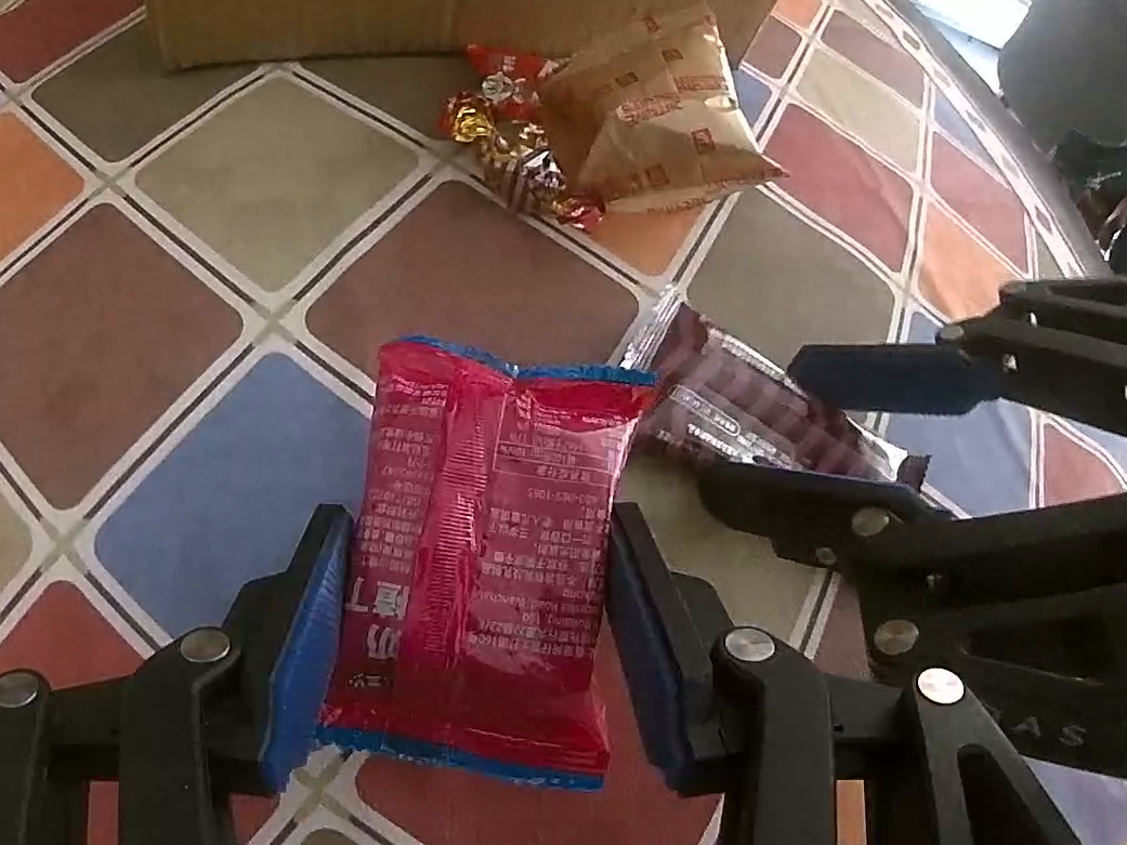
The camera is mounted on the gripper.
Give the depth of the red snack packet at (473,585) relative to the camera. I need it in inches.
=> 4.1 inches
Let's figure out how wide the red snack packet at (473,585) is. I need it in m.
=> 0.043 metres
